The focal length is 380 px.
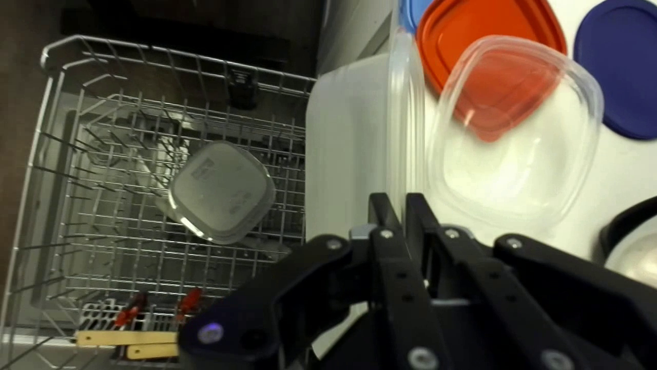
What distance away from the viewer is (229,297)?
0.098m

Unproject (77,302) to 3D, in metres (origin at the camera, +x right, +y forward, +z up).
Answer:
(-0.465, 0.690, -0.215)

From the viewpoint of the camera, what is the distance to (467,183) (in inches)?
16.40

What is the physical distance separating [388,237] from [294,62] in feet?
4.463

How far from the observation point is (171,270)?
709 millimetres

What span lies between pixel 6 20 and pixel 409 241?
1.502 m

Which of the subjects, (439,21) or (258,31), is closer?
(439,21)

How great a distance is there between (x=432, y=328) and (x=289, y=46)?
1405mm

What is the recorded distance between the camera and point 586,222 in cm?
42.7

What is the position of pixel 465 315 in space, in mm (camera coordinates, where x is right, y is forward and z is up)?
(34, 94, -32)

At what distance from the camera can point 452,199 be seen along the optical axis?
406 mm

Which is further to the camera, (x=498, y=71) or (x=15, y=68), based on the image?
(x=15, y=68)

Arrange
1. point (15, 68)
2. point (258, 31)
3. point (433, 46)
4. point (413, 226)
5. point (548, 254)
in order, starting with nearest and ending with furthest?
point (548, 254) < point (413, 226) < point (433, 46) < point (15, 68) < point (258, 31)

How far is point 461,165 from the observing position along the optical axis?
0.416 metres

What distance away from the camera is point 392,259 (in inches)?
4.35

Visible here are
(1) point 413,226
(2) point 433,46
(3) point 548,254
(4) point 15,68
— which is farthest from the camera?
(4) point 15,68

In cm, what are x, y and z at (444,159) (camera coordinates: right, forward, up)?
(12.4, 41.1, 2.9)

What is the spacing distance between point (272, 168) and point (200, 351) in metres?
0.689

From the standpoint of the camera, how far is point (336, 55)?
2.972 ft

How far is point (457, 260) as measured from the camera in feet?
0.366

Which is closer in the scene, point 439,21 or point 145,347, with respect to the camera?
point 439,21

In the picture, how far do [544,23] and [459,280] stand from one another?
421 millimetres

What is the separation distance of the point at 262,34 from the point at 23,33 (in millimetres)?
730
